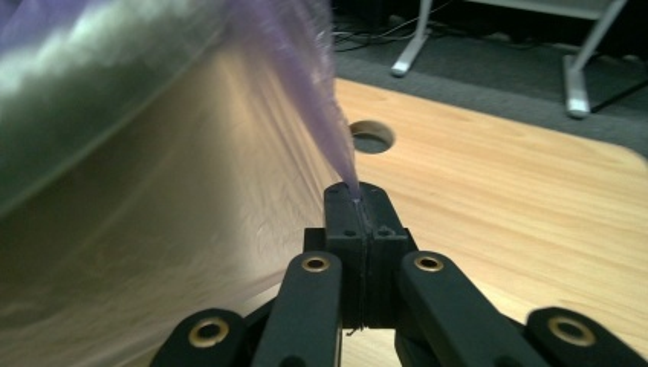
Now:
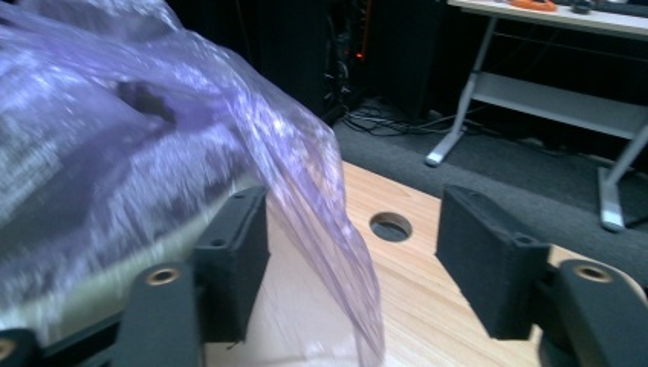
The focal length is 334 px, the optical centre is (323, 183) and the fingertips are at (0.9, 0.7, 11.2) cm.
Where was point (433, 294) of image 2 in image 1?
[428, 205]
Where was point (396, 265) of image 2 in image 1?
[381, 179]
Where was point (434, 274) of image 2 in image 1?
[426, 182]
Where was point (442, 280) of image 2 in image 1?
[436, 188]
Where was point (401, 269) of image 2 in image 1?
[387, 184]
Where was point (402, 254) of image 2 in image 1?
[387, 166]
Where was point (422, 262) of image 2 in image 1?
[411, 171]
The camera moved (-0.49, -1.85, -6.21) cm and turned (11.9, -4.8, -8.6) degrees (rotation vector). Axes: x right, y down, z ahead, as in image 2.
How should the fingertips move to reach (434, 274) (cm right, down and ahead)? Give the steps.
In image 1: (426, 182)
Lens distortion: small
With the camera's turn undone = (426, 182) rotated by (-11.9, 4.8, 8.6) degrees = (454, 272)
Disparity in x = 454 - 434 = 20 px
Pixels from centre = 454 - 323 = 131 px
Depth = (focal length * move right - pixels from centre * move ahead) / disparity = (334 * (-0.49) - 131 * (-6.21)) / 20 = (-163.66 - (-813.51)) / 20 = 649.85 / 20 = 32.5 cm
Right of the camera = (x - centre x) * depth / focal length = (434 - 323) * 32.5 / 334 = 10.8 cm
Down from the camera = (y - centre y) * depth / focal length = (274 - 183) * 32.5 / 334 = 8.9 cm
Offset = (right, down, depth) - fingertips = (10.8, 8.9, 32.5) - (0.9, 0.7, 11.2) = (9.9, 8.2, 21.3) cm
Between the fingers? no
